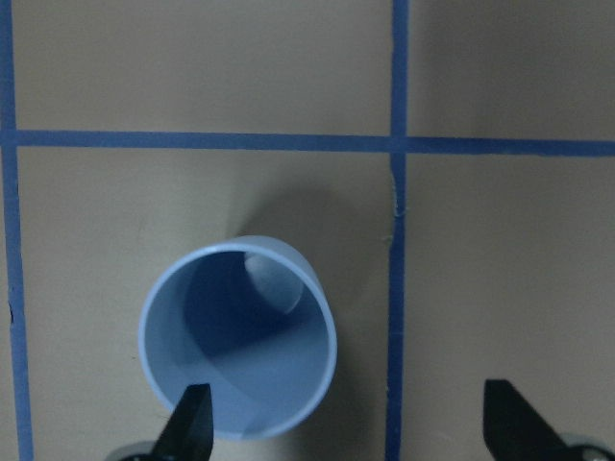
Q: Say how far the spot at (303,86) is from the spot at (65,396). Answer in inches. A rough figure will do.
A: 10
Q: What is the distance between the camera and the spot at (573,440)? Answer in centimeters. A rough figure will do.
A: 28
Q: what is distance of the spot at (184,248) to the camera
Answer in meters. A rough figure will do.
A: 0.27
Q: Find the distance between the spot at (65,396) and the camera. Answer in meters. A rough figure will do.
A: 0.28
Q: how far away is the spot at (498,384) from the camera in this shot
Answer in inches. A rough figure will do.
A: 5
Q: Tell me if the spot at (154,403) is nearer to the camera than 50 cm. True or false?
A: true
